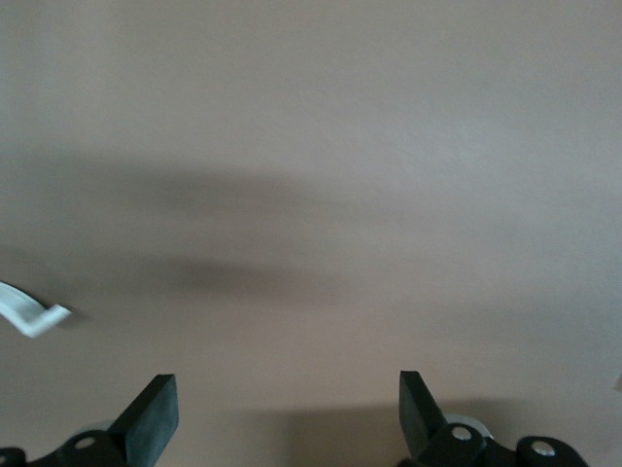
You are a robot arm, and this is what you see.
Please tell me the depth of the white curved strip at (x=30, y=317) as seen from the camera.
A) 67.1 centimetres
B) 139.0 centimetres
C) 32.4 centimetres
C)
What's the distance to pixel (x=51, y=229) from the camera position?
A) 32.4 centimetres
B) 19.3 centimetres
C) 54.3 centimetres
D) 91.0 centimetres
A)
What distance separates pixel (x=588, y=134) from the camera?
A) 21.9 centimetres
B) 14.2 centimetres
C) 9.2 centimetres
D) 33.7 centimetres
D)
